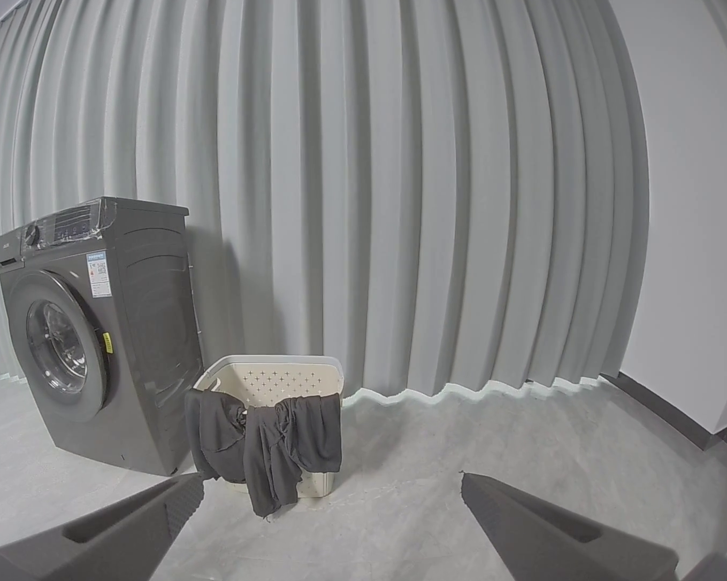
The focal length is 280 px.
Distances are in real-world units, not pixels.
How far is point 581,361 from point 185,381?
1868mm

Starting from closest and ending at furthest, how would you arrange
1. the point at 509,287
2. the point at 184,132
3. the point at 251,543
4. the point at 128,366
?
the point at 251,543, the point at 128,366, the point at 184,132, the point at 509,287

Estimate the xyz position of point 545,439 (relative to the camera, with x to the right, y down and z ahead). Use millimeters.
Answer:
(740, 550, 907)

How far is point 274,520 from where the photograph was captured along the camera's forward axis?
0.55 m

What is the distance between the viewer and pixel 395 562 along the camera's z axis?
1.500 ft

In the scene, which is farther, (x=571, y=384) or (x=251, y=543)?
(x=571, y=384)

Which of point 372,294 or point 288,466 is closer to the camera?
point 288,466

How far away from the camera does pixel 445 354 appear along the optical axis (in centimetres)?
118.6

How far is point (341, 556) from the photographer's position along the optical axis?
1.528 feet

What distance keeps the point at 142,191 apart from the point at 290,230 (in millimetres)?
680

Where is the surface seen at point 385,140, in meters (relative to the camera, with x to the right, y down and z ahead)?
(0.094, -0.583, 1.039)

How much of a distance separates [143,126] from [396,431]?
5.318 feet

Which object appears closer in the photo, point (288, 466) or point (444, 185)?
point (288, 466)

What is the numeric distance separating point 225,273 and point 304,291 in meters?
0.35

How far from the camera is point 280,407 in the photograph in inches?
22.14

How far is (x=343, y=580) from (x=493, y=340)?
108.5 centimetres

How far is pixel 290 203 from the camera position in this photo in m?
1.03

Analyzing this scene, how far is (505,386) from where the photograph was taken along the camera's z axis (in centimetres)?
128.3

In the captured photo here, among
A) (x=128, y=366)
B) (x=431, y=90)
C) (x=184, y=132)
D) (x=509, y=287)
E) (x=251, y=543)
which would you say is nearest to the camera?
(x=251, y=543)

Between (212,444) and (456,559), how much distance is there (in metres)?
0.65

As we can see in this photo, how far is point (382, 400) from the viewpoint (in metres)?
1.19

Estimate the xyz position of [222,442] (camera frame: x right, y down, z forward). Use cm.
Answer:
(-31.6, 34.1, 51.8)

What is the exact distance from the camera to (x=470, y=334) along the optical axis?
1.22 metres
